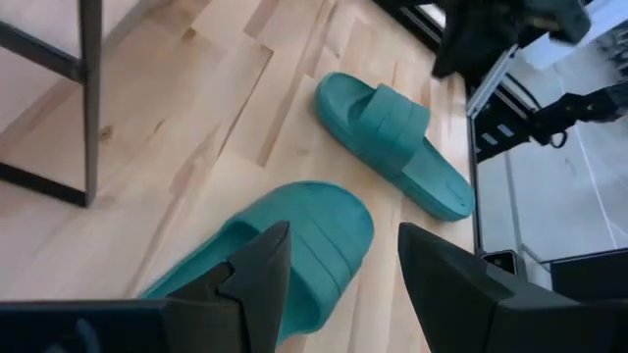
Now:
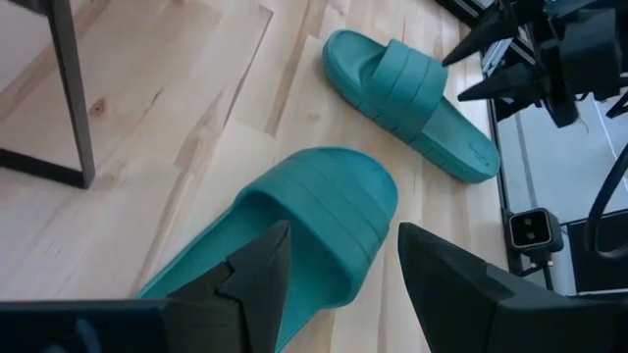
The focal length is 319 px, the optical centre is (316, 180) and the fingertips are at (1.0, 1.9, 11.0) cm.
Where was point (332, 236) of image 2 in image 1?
[306, 267]
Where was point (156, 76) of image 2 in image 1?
[161, 107]
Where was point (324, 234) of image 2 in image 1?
[299, 265]
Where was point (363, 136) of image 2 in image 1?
[348, 172]
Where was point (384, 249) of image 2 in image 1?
[357, 280]
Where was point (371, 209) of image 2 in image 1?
[346, 243]
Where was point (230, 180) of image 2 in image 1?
[218, 208]
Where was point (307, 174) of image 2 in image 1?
[290, 206]
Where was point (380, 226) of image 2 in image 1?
[353, 260]
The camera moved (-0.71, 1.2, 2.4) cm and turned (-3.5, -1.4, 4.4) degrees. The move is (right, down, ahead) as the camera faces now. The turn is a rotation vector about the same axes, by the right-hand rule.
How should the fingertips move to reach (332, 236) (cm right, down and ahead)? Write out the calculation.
Same point in image 1: (306, 267)
Lens distortion: small
Without the rotation = (306, 267) rotated by (3.5, 1.4, -4.4) degrees = (320, 247)
Parallax in x = 320 - 332 = -12 px
Pixels from centre = 320 - 316 = 4 px
Depth = (focal length * move right - pixels from centre * move ahead) / parallax = (319 * (-0.71) - 4 * 2.4) / (-12) = (-226.49 - 9.6) / (-12) = -236.09 / (-12) = 19.7 cm
Right of the camera = (x - centre x) * depth / focal length = (332 - 316) * 19.7 / 319 = 1.0 cm
Down from the camera = (y - centre y) * depth / focal length = (236 - 180) * 19.7 / 319 = 3.5 cm
From the fingertips = (right, down, depth) - fingertips = (1.0, 3.5, 19.7) - (1.0, 1.9, 11.0) = (0.0, 1.6, 8.7) cm
Between the fingers? no
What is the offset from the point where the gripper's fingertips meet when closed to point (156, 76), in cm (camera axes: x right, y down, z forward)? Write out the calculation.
Same point in image 1: (161, 107)
Lens distortion: small
Without the rotation = (161, 107) rotated by (3.5, 1.4, -4.4) degrees = (162, 99)
Parallax in y = 99 - 76 = 23 px
Pixels from centre = 99 - 180 = -81 px
Depth = (focal length * move down - pixels from centre * move ahead) / parallax = (319 * 1.2 - (-81) * 2.4) / 23 = (382.8 - (-194.4)) / 23 = 577.2 / 23 = 25.1 cm
Right of the camera = (x - centre x) * depth / focal length = (156 - 316) * 25.1 / 319 = -12.6 cm
Down from the camera = (y - centre y) * depth / focal length = (76 - 180) * 25.1 / 319 = -8.2 cm
From the fingertips = (right, down, depth) - fingertips = (-12.6, -8.2, 25.1) - (1.0, 1.9, 11.0) = (-13.6, -10.1, 14.1) cm
Between the fingers? no
